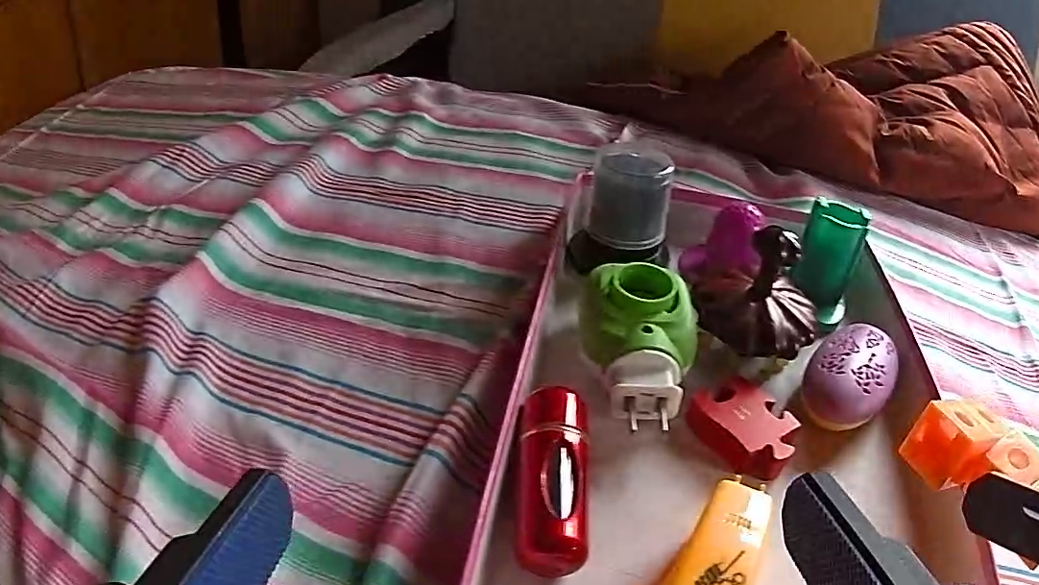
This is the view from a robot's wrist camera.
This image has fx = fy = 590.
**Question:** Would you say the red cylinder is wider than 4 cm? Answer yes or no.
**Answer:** No.

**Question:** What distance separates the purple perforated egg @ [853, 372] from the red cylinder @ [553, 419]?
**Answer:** Straight line: 13.6 cm.

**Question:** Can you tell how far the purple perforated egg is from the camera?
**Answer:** That's 23.3 cm.

